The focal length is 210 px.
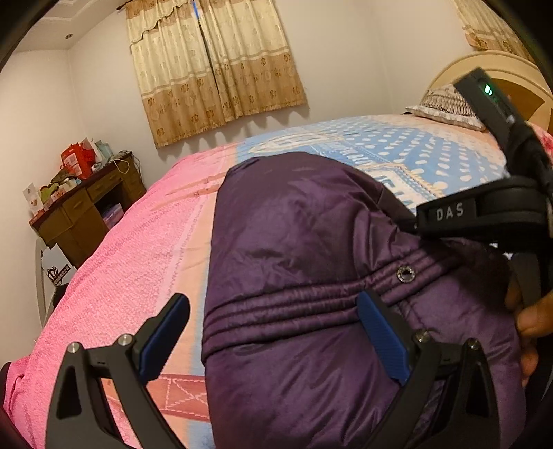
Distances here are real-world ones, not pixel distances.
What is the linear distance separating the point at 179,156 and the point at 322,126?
1435mm

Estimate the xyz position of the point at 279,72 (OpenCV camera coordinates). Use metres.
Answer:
(0.081, -1.375, 1.377)

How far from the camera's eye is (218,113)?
156.2 centimetres

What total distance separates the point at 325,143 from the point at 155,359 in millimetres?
761

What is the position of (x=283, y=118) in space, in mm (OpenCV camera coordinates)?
(122, -1040, 1669)

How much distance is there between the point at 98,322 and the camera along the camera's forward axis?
0.759 feet

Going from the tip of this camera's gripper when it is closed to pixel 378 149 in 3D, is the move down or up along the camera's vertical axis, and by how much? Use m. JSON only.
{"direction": "up", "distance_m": 0.293}

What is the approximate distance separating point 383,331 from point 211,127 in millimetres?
1926

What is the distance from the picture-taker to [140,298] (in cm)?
25.9

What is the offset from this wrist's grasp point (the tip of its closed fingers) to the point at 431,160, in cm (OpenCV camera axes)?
(39.5, -22.0, 24.9)

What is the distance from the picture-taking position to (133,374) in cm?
4.9

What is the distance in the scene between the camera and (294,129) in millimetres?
1015

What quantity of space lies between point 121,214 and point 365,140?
1.825 metres

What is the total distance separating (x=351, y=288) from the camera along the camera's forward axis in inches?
4.97

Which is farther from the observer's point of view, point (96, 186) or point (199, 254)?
point (96, 186)

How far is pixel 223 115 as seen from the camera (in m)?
1.577

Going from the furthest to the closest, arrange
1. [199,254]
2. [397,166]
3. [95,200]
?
[95,200] → [397,166] → [199,254]

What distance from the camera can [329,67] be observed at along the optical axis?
135.6cm

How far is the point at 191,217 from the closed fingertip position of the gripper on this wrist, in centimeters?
34.7

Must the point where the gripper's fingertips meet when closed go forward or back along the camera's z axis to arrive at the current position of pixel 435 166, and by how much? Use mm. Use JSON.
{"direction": "forward", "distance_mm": 223}

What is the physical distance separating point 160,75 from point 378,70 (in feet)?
6.486

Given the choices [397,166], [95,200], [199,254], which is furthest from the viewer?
[95,200]

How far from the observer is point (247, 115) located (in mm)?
1597

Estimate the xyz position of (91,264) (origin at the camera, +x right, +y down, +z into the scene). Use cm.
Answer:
(-42.1, 6.7, 36.6)

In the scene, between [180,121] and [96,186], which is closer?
[96,186]

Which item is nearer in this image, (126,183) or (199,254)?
(199,254)

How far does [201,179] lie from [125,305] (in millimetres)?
484
